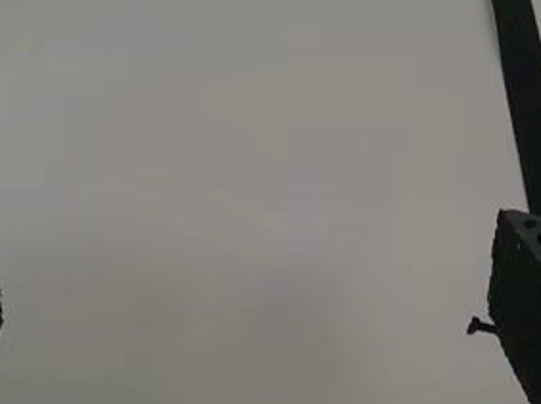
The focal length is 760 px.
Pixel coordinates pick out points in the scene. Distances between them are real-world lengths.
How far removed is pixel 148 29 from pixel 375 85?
0.134m

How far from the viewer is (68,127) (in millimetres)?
388

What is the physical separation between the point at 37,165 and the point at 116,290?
0.087 metres

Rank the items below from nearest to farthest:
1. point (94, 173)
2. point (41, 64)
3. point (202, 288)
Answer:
point (202, 288) → point (94, 173) → point (41, 64)

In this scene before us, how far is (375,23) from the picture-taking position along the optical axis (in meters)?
0.437

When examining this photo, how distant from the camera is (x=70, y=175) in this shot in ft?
1.205

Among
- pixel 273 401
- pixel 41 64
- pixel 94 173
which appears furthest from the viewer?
pixel 41 64

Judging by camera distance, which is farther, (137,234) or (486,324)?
(137,234)

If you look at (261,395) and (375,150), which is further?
(375,150)

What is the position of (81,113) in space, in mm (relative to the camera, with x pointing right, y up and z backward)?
(-97, 45, -394)

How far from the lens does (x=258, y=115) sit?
39.0cm

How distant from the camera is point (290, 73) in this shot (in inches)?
16.15

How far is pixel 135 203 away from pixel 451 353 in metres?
0.159

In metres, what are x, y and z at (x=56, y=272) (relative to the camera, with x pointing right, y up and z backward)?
(-0.093, -0.031, -0.330)

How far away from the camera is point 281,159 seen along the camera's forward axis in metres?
0.370

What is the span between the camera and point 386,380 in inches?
11.51

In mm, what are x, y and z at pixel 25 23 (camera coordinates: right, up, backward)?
(-141, 102, -444)

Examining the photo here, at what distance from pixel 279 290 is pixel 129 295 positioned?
64 millimetres

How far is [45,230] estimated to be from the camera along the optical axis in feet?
1.134

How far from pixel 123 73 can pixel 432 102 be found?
165mm

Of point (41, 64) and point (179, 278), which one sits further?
point (41, 64)

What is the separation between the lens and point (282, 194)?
35.6 centimetres
